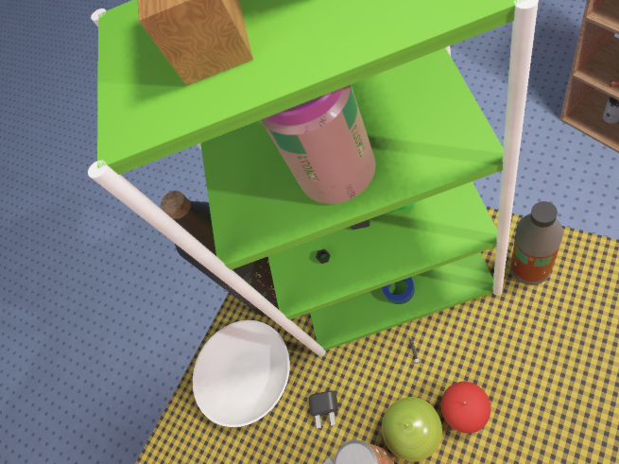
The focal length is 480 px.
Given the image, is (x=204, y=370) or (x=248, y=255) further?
(x=204, y=370)

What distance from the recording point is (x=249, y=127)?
541 millimetres

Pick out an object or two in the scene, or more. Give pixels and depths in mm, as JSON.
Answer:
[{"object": "bottle", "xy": [536, 244], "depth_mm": 595}, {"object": "charger", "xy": [323, 405], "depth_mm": 697}, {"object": "bowl", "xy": [241, 373], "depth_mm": 783}]

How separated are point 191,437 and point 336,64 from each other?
661 mm

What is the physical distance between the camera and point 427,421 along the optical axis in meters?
0.604

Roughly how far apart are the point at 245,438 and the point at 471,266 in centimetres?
43.7

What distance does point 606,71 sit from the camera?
1524 millimetres

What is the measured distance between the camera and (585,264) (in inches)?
27.25

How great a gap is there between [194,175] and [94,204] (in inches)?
20.10

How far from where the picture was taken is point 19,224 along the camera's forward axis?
7.911 ft

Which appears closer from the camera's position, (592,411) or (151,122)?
(151,122)

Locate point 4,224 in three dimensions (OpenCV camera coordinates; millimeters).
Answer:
(-1472, -36, 2444)

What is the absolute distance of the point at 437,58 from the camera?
505 millimetres

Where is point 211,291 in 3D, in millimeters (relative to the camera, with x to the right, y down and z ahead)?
(-380, 233, 1903)

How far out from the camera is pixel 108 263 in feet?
6.987

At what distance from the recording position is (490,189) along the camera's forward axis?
172.9cm

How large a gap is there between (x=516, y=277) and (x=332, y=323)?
29.6cm
